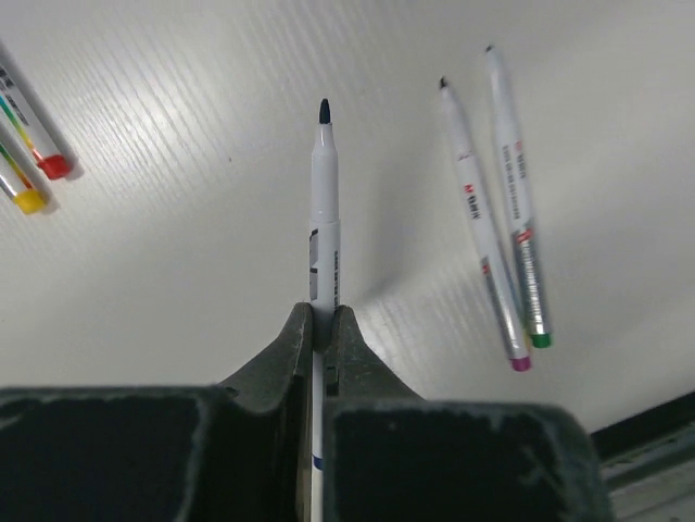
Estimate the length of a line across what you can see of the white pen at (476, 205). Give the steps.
True size ≈ 13.3 cm
Edge pixels: (442, 77), (521, 371)
Size in pixels = √((521 - 442)² + (371 - 77)²) = 304 px
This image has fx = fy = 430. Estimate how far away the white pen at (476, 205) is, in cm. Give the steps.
Distance = focal length · true size / size in pixels = 430 · 13.3 / 304 = 18.8 cm
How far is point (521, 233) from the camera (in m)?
0.180
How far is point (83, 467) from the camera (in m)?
0.031
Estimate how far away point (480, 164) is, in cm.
18.0
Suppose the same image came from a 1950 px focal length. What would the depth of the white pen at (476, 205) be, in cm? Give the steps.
Distance = focal length · true size / size in pixels = 1950 · 13.3 / 304 = 85.3 cm
